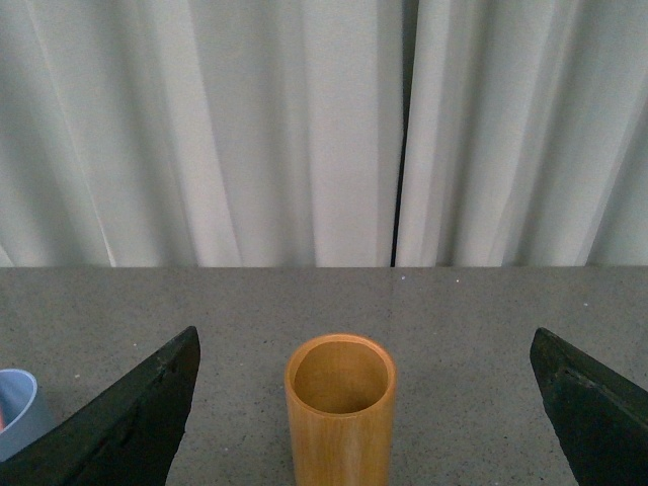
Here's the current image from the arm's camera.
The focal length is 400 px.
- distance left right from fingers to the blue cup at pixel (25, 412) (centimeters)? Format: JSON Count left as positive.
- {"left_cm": 23.9}
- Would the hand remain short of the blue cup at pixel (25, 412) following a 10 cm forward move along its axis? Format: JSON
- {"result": true}
